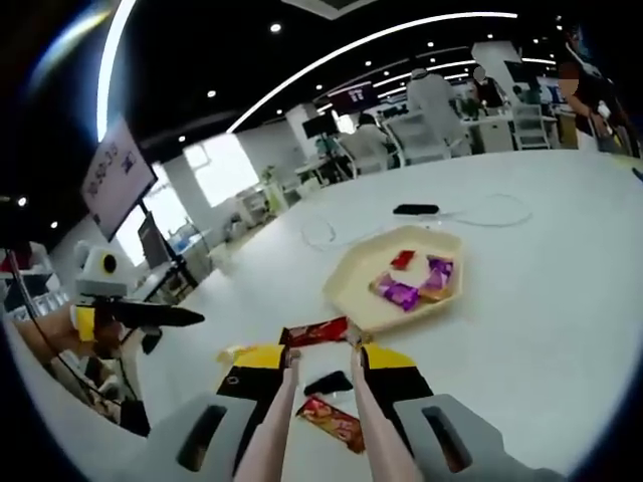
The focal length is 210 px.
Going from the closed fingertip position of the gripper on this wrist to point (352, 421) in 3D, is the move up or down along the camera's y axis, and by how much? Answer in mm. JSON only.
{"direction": "down", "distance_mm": 100}

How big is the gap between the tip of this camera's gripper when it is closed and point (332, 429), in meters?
0.11

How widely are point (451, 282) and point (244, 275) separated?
20.24 inches

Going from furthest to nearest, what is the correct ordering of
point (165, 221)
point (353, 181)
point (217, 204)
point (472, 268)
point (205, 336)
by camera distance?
point (217, 204)
point (165, 221)
point (353, 181)
point (205, 336)
point (472, 268)

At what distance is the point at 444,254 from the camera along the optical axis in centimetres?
28.7

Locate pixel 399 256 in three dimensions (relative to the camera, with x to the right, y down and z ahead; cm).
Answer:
(11.8, 1.2, 32.4)

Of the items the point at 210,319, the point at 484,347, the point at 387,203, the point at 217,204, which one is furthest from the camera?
the point at 217,204

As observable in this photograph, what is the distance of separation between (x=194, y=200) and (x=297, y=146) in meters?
3.35

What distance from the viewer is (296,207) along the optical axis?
1021 millimetres

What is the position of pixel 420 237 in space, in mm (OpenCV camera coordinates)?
(162, -20, 336)

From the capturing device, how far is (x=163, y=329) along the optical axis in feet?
1.61

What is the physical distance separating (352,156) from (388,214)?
70.43 inches

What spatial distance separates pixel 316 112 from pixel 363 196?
5.61m

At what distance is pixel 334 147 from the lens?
369.0 cm

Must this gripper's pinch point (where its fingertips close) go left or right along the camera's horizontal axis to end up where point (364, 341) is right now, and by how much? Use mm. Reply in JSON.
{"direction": "right", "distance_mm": 34}

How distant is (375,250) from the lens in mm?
374

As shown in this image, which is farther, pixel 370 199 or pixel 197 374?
pixel 370 199

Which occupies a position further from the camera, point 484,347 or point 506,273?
point 506,273

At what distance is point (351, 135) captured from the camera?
185.6 cm

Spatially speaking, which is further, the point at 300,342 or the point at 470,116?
the point at 470,116

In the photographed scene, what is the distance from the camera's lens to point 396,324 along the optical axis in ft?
0.72

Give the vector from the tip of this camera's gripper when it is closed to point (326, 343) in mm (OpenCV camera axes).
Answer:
(-10, 68, 130)

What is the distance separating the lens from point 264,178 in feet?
12.60

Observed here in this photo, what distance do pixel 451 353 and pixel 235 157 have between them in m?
5.74

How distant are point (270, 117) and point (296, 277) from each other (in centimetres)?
627.4

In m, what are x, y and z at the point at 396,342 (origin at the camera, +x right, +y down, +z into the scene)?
(0.081, 0.107, 0.216)

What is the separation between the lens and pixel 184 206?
3.87m
